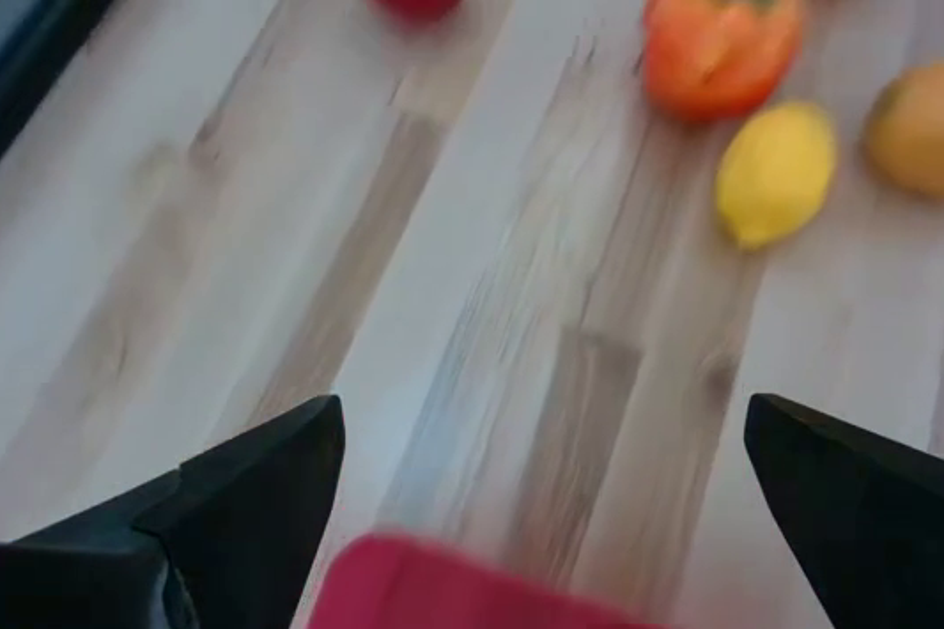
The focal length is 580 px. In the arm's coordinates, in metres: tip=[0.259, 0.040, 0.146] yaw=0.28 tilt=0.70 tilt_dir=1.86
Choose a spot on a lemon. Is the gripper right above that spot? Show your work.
Lemon: at (780, 158)
Spot straight below the gripper: (520, 488)
Offset right in the image ≈ 0.115 m
Offset up in the image ≈ 0.136 m
Image right, in the arm's axes = (cos(yaw), sin(yaw)) = (cos(0.28), sin(0.28)) = (0.961, 0.276)
Image up, in the arm's axes = (-sin(yaw), cos(yaw)) = (-0.276, 0.961)
Move = offset right * image right + offset up * image up = 0.115 * (0.961, 0.276) + 0.136 * (-0.276, 0.961) = (0.073, 0.162) m
New position = tip + move = (0.259, 0.040) + (0.073, 0.162) = (0.332, 0.202) m
Length of the move = sqrt(0.073^2 + 0.162^2) = 0.178 m
Lined up (within 0.02 m)? 0.178 >= 0.02, so no
